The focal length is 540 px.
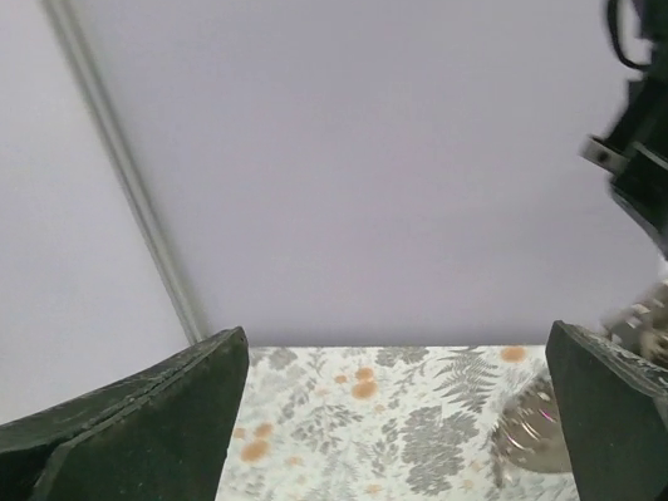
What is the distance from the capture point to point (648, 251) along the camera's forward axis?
709mm

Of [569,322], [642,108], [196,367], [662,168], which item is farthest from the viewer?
[569,322]

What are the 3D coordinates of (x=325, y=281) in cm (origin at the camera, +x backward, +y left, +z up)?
(-92.5, 1.1, -5.3)

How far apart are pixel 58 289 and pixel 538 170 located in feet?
2.297

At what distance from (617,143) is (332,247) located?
662mm

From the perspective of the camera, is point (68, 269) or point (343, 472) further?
point (68, 269)

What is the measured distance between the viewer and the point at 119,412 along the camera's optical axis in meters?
0.087

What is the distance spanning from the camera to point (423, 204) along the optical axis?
2.613 feet

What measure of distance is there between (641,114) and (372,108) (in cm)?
54.9

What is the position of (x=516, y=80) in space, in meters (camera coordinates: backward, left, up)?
(-0.674, -0.235, 0.218)

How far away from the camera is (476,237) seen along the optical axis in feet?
2.598

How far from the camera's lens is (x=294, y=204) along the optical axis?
2.869 ft

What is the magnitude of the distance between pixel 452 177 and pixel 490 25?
0.676ft

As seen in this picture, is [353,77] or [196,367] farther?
[353,77]

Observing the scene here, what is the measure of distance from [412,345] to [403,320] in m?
0.046

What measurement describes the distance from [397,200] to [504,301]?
0.763 feet

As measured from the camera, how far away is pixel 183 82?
0.844 m

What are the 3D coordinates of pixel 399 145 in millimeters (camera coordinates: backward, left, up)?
(-770, -96, 150)

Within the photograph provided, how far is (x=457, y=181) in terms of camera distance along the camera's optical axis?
2.505ft

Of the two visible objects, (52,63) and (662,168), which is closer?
(662,168)

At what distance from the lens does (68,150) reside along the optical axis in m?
0.857

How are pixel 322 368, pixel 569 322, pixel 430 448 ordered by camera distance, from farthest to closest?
pixel 322 368 > pixel 569 322 > pixel 430 448

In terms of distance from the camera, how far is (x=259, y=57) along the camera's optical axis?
0.784m
